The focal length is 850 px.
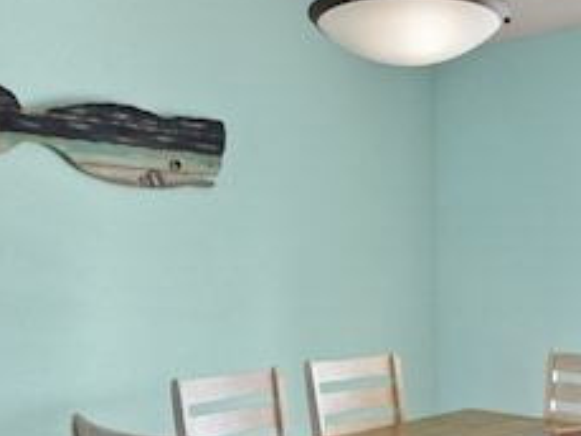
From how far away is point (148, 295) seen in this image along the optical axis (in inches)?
128

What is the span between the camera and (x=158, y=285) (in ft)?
10.8

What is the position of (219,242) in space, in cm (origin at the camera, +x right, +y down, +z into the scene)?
(-27, 10, 347)

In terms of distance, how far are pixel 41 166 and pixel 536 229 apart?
7.24ft

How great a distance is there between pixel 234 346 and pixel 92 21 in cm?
136

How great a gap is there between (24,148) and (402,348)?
82.2 inches

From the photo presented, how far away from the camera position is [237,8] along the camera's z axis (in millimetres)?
3585

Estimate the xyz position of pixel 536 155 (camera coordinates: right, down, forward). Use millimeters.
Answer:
(1172, -292, 3938)

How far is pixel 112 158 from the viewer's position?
314cm

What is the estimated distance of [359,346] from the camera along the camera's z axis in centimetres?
398

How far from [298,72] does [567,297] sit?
1587 mm

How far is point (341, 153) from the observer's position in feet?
13.0

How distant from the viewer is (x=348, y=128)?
400 cm

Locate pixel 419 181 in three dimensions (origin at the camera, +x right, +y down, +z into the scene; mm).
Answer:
(674, -185, 4326)

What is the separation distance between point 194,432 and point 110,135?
48.3 inches

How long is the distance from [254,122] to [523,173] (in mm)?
1325

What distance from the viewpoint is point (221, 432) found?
246 cm

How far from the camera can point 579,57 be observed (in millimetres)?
3799
